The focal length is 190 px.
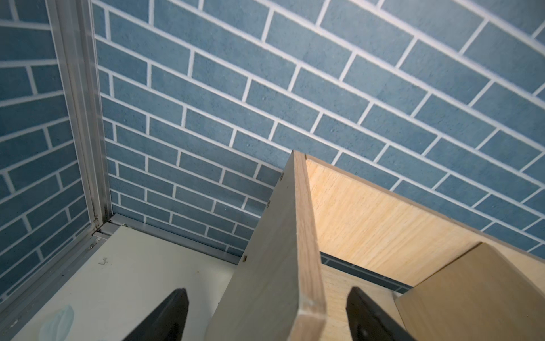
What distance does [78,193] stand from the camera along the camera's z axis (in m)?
0.393

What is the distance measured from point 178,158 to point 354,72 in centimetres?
34.0

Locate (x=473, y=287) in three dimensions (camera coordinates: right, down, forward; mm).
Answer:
(200, 100, 185)

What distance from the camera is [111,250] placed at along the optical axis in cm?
39.9

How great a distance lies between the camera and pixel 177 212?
1.493 feet

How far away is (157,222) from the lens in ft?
1.567

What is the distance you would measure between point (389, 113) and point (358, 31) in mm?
122

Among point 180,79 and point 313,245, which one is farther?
point 180,79

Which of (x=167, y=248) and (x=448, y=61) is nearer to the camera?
(x=448, y=61)

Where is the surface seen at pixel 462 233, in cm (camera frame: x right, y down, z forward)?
(19.0, 5.1, 18.6)

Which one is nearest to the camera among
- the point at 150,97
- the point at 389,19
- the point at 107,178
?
the point at 389,19

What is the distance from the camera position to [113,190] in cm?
44.3

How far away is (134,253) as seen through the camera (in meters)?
0.410

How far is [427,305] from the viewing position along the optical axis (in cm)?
21.4

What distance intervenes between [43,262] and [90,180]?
166 mm

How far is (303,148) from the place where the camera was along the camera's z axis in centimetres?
34.6

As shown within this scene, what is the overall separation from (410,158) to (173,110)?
1.389ft

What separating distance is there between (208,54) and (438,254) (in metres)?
0.376

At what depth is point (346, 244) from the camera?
0.208 meters

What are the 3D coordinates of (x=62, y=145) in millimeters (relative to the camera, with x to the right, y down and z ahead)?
(-358, -52, 330)

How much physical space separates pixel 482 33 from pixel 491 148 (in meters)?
0.170

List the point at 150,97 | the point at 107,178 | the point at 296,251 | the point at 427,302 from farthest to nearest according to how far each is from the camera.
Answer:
1. the point at 107,178
2. the point at 150,97
3. the point at 427,302
4. the point at 296,251

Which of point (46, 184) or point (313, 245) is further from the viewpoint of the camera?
point (46, 184)
